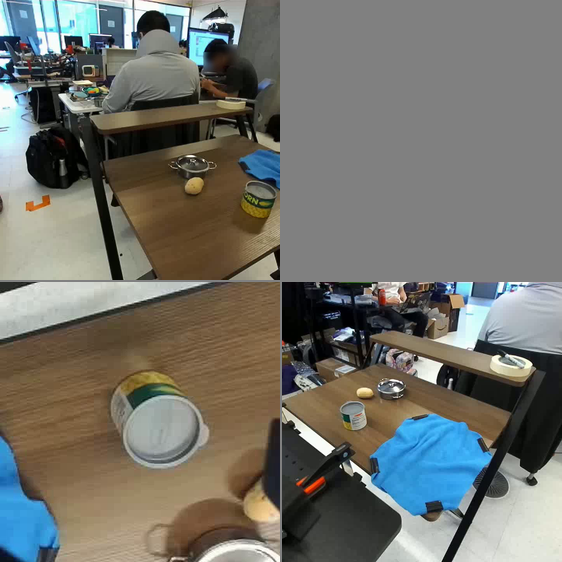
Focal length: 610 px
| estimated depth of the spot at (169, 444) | 21in |
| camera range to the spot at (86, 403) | 22in |
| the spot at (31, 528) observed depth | 23in |
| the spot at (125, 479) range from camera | 24in |
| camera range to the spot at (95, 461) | 23in |
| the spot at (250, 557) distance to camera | 25in |
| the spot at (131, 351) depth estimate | 22in |
